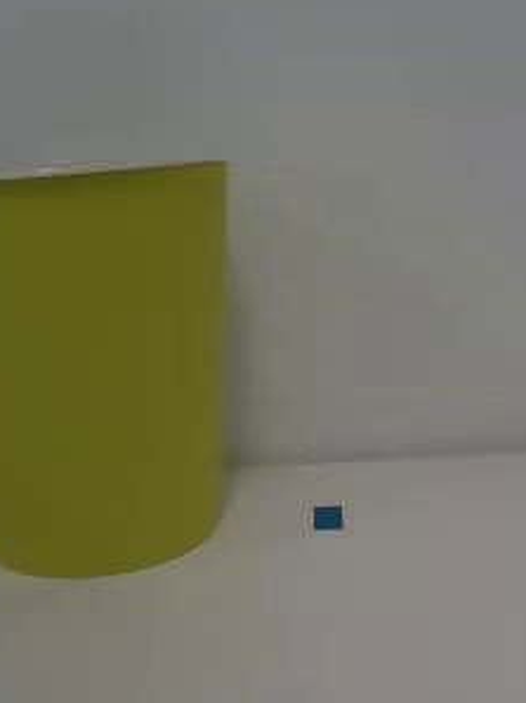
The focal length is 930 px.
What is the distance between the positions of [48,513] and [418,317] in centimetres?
30.4

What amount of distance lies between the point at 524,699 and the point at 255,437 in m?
0.339

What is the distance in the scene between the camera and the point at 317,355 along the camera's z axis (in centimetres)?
68.2

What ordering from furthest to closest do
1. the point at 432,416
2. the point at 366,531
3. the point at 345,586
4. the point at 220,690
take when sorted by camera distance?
1. the point at 432,416
2. the point at 366,531
3. the point at 345,586
4. the point at 220,690

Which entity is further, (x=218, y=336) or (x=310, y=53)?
(x=310, y=53)

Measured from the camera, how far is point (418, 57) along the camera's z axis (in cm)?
62.6

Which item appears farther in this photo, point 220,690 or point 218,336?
point 218,336

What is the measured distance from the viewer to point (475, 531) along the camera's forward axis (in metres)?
0.566

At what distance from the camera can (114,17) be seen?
61.8 centimetres

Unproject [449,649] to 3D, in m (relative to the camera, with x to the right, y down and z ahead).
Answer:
(0.091, 0.145, 0.438)

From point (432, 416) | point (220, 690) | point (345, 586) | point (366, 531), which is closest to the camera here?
point (220, 690)

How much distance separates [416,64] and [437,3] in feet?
0.124

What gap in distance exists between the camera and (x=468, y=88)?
631 millimetres

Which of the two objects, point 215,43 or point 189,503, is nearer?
point 189,503

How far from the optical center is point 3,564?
550mm

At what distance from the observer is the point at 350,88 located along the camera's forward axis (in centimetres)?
63.1

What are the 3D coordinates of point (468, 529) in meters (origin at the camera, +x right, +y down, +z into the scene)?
(0.128, 0.111, 0.570)

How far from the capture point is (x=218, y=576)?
1.724 ft

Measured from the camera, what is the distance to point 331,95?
0.632m

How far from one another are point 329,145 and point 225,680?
37.1 centimetres

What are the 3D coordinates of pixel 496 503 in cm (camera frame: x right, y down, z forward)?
(15.4, 10.1, 60.5)

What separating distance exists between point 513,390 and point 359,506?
16.1cm

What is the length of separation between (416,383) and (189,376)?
221 mm
